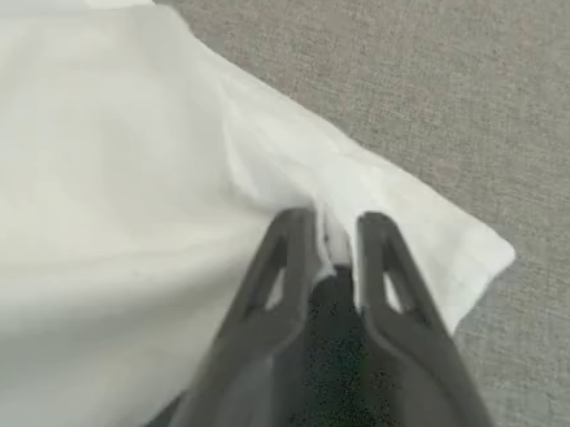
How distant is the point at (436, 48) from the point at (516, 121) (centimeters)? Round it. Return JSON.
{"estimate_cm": 4}
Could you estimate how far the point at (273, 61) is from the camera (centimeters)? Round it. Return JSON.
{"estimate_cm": 20}
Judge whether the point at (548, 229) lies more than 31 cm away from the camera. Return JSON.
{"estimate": false}
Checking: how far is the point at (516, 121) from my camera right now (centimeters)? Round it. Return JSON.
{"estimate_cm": 20}
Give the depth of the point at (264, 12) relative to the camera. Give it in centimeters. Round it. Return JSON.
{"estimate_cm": 21}
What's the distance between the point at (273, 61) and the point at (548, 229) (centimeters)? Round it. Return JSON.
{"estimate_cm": 10}
